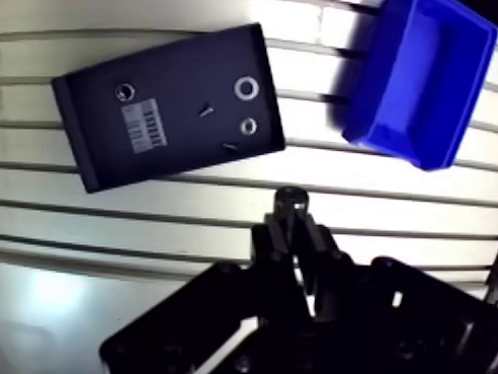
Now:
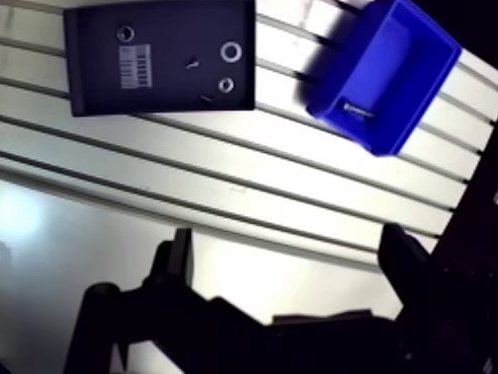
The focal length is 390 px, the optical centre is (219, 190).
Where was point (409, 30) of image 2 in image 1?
[436, 21]
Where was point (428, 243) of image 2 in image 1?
[491, 248]
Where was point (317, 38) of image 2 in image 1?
[338, 51]
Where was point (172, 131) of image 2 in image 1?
[199, 187]
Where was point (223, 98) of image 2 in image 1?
[248, 143]
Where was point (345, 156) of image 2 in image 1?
[393, 176]
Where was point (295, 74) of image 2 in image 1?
[322, 97]
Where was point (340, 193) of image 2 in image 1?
[394, 216]
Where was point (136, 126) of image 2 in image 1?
[157, 189]
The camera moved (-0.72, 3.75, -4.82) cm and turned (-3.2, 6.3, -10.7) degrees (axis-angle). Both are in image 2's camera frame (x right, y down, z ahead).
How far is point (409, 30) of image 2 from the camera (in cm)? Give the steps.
Match in image 1: (436, 21)
Lens distortion: too large to triangulate
Depth by eye ≈ 40.7 cm
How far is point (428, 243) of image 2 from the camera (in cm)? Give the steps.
Match in image 1: (491, 248)
Lens distortion: too large to triangulate
Depth by eye ≈ 54.9 cm
